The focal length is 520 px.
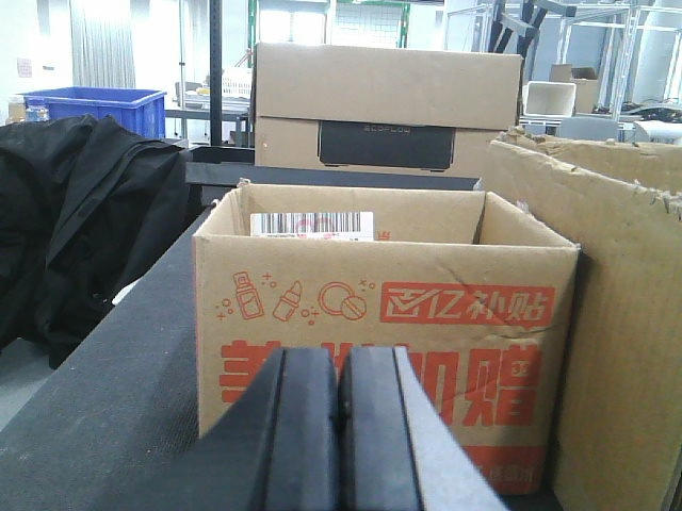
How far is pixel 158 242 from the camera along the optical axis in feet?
3.508

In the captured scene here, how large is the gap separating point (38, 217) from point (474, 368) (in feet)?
3.403

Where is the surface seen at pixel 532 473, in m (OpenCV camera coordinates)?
(0.115, 0.136, 0.301)

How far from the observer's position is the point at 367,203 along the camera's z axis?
16.51 inches

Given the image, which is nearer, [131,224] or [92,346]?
[92,346]

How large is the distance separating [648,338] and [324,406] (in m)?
0.197

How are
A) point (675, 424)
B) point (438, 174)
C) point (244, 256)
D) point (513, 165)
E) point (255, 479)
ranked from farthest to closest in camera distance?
point (438, 174), point (513, 165), point (244, 256), point (675, 424), point (255, 479)

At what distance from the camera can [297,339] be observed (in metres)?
0.276

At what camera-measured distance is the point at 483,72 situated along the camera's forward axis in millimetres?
917

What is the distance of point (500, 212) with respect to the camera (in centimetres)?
38.1

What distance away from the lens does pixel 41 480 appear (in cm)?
30.3

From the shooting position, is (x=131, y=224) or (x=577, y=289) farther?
(x=131, y=224)

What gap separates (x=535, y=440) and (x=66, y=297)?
3.282 ft

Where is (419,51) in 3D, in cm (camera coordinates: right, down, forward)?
(15.7, -32.0, 92.6)

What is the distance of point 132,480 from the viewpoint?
29.9 centimetres

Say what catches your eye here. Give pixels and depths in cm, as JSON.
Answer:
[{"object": "bigger box", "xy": [383, 80], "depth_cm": 91.0}, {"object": "open carton", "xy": [383, 319], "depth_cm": 27.3}, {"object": "white barcode label", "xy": [311, 223], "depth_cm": 40.7}, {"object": "dark panel", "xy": [383, 143], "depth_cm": 93.5}, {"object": "red banner", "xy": [467, 307], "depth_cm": 27.2}]

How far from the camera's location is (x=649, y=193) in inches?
9.05

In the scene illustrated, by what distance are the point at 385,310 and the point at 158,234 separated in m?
0.883
